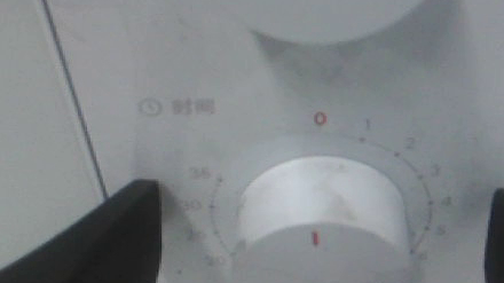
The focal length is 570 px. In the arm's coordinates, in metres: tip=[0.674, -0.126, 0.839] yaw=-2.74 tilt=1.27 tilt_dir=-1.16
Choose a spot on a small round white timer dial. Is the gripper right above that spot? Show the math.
Small round white timer dial: at (316, 240)
Going straight down, the gripper lands at: (330, 224)
Error right in the picture ~ -0.002 m
Error up in the picture ~ -0.010 m
Picture right, in the arm's axes = (cos(yaw), sin(yaw)) = (cos(-2.74), sin(-2.74)) = (-0.920, -0.391)
Picture up, in the arm's axes = (-sin(yaw), cos(yaw)) = (0.391, -0.920)
Move = error right * picture right + error up * picture up = -0.002 * (-0.920, -0.391) + (-0.010) * (0.391, -0.920) = (-0.002, 0.010) m
New position = tip + move = (0.674, -0.126) + (-0.002, 0.010) = (0.672, -0.116) m
Length of the move = sqrt((-0.002)**2 + 0.010**2) = 0.010 m
Lined up (within 0.02 m)? 0.010 < 0.02, so yes
